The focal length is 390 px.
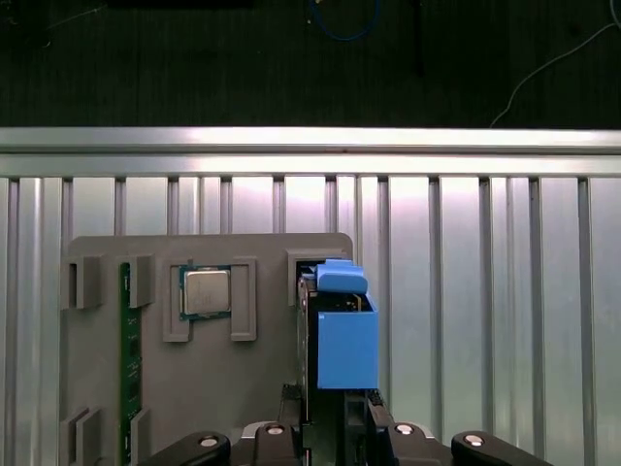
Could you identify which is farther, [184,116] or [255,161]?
[184,116]

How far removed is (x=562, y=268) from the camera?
29.5 centimetres

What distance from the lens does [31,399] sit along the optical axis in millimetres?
279

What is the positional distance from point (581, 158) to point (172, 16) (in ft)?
3.859

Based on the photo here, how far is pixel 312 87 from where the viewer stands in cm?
111.6

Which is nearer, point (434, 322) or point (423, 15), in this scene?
point (434, 322)

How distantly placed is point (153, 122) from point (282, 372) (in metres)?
1.024

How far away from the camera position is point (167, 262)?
270mm

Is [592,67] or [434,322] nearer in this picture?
[434,322]

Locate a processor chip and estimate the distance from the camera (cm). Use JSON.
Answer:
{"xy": [207, 292], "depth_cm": 26.9}

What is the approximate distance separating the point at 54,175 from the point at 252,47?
97.3 centimetres

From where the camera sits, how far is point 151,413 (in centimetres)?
27.5

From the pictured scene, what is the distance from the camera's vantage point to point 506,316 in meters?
0.293

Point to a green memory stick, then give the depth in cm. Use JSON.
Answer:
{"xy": [124, 360], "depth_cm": 25.4}

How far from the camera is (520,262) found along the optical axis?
0.966 ft

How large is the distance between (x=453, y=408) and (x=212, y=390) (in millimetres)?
181

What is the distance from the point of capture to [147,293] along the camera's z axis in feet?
0.882

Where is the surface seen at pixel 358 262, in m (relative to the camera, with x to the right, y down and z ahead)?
(0.036, 0.019, 0.289)

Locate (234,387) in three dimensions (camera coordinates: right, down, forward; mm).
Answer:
(-56, 109, 278)
